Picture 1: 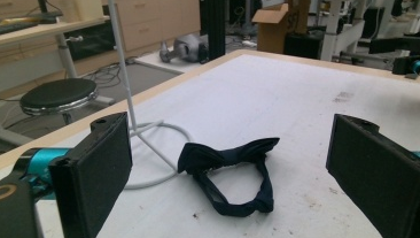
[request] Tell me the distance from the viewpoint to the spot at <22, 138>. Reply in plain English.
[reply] Approximately 139.2 cm.
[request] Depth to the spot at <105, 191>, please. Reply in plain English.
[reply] Close to 7.7 cm.
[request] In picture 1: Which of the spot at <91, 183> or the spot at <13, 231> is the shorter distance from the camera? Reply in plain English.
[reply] The spot at <13, 231>, it seems.
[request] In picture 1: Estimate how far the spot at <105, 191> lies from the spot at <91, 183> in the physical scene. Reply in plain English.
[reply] About 1.0 cm, straight-line.
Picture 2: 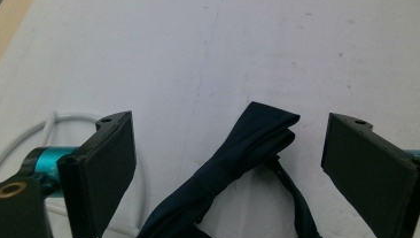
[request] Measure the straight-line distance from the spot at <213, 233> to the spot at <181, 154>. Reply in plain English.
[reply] Around 5.5 cm.
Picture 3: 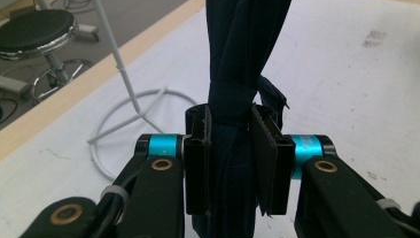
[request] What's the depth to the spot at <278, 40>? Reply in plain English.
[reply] The spot at <278, 40> sits about 39.1 cm away.
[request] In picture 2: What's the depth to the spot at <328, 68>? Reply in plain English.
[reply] The depth is 18.6 cm.
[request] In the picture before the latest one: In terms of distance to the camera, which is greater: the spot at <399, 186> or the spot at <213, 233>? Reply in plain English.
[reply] The spot at <213, 233> is more distant.
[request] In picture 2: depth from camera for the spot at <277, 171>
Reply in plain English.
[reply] Its depth is about 15.9 cm.
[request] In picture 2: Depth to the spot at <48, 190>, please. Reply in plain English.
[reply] Maybe 6.7 cm.
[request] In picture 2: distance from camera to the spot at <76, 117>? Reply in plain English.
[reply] It's roughly 19.9 cm from the lens.
